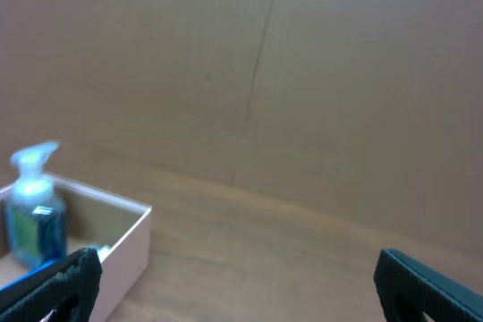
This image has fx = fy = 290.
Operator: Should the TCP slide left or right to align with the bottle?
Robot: left
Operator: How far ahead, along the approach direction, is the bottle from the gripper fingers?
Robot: 225 millimeters
